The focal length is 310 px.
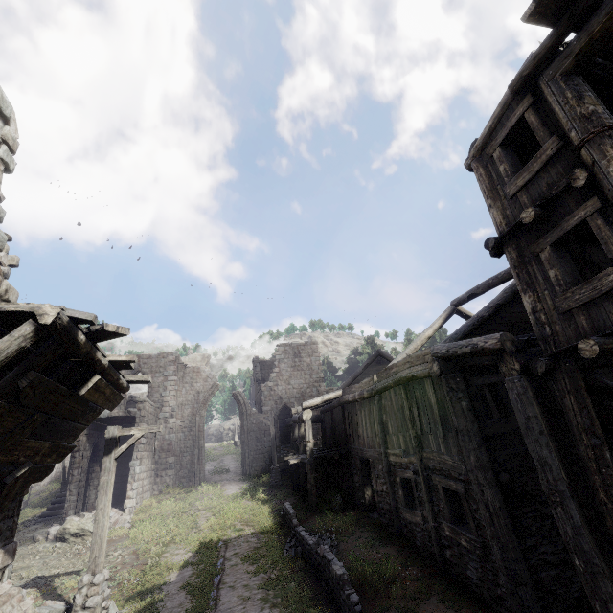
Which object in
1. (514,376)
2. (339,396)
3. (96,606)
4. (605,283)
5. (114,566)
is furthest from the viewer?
(339,396)

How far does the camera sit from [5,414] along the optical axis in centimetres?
461

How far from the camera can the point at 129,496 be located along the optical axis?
702 inches

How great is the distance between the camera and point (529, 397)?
604cm

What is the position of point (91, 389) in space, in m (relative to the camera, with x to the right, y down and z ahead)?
(-4.40, 1.69, 6.27)

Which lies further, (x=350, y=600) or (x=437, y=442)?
(x=437, y=442)

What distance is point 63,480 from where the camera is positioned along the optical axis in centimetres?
3384

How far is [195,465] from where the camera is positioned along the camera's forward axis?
78.2ft

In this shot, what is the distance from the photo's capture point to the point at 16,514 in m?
6.95

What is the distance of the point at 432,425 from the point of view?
8992 mm

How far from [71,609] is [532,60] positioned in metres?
16.9

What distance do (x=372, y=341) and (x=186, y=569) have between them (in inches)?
2327

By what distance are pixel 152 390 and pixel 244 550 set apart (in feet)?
57.9

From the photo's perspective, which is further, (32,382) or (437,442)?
(437,442)

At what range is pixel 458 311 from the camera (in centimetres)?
1505

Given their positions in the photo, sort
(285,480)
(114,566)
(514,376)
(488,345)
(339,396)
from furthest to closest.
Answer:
1. (285,480)
2. (339,396)
3. (114,566)
4. (488,345)
5. (514,376)

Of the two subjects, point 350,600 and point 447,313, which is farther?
point 447,313

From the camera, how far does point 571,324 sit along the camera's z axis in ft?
18.5

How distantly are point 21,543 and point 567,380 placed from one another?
24455 mm

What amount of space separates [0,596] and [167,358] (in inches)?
839

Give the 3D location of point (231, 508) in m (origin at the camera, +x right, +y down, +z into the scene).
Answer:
(-4.07, 10.92, 16.59)

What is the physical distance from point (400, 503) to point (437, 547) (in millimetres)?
2236

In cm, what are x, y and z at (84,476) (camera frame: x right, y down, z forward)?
(-1364, 1046, 1886)
